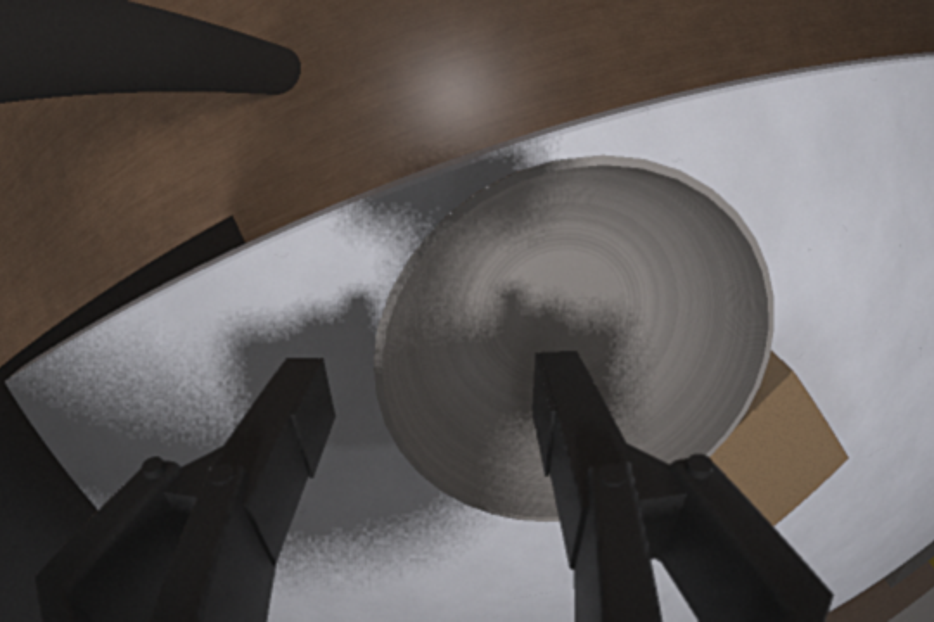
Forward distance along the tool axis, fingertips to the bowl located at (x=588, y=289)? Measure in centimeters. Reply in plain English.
Moving straight along its axis, the tool tip reaches the level of the bowl located at (x=588, y=289) after 10.0 centimeters.
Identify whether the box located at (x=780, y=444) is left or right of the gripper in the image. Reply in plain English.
Relative to my fingers, the box located at (x=780, y=444) is on my right.
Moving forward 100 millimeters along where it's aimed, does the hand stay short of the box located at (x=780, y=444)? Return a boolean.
False
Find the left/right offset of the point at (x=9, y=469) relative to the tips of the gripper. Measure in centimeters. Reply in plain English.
The horizontal offset in the image from the tool tip to the point at (x=9, y=469) is 39.3 centimeters to the left.
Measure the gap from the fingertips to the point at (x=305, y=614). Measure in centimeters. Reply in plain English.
The separation between the fingertips and the point at (x=305, y=614) measures 35.7 centimeters.
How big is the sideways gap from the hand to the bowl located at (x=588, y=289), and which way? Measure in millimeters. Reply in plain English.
Measured left/right from the fingertips, the bowl located at (x=588, y=289) sits 66 millimeters to the right.
